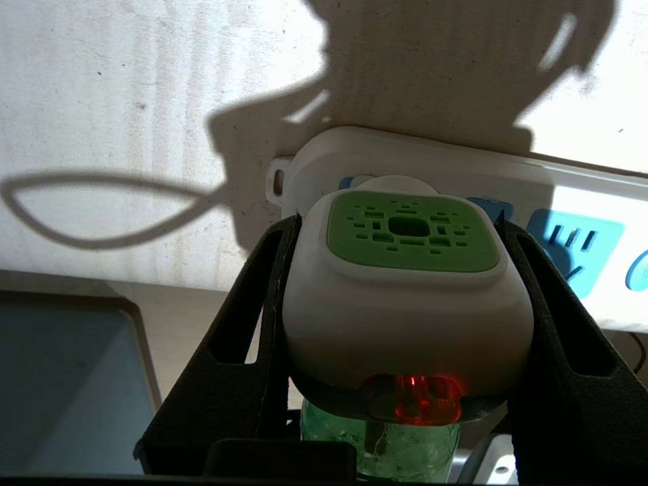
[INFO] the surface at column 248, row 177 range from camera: 17.7 cm
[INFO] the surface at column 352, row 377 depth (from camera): 8.2 cm
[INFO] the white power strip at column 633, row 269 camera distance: 14.9 cm
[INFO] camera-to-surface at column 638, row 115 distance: 14.4 cm
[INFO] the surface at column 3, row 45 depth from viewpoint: 15.7 cm
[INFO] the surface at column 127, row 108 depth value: 16.5 cm
